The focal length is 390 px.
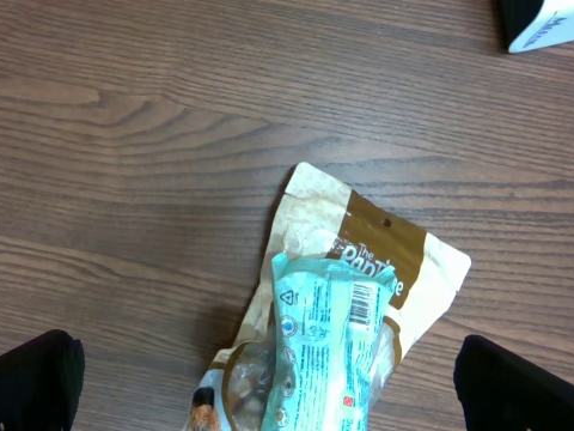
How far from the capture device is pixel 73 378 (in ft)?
0.308

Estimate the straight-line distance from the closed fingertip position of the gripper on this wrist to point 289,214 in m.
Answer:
0.173

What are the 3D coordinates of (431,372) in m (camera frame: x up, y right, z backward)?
(-0.121, 0.111, -0.305)

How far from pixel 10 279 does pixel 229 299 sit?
0.170 m

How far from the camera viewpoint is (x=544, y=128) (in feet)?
1.017

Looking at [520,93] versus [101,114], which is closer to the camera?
[101,114]

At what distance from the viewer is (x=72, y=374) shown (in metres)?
0.093

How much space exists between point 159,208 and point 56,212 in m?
0.080

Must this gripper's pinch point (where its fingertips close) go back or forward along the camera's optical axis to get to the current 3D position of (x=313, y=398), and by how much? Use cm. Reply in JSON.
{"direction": "forward", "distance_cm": 13.8}

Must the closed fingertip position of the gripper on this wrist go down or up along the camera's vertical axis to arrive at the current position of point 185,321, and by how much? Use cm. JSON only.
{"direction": "down", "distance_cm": 4.7}

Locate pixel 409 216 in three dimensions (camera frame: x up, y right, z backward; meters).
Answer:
(0.000, 0.093, -0.303)

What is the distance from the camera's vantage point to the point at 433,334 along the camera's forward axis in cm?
30.5

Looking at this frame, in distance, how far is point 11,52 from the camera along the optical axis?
0.283 metres

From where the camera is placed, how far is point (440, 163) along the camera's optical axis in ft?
1.000

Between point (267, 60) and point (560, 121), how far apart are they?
0.758 ft

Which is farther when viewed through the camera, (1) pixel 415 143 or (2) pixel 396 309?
(1) pixel 415 143

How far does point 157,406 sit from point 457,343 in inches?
9.32

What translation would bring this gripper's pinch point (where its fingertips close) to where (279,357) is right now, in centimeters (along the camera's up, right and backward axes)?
(-5.4, 0.2, -14.7)

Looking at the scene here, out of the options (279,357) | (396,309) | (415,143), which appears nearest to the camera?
(279,357)

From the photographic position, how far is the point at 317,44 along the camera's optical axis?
11.77 inches

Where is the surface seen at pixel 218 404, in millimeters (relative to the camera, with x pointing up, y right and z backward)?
(-126, -46, -255)

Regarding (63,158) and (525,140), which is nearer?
(63,158)

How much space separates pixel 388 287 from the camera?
258 mm

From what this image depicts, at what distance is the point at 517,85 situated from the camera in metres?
0.309

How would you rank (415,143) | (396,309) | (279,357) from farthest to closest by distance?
(415,143) > (396,309) > (279,357)

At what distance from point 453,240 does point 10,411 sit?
0.297 meters
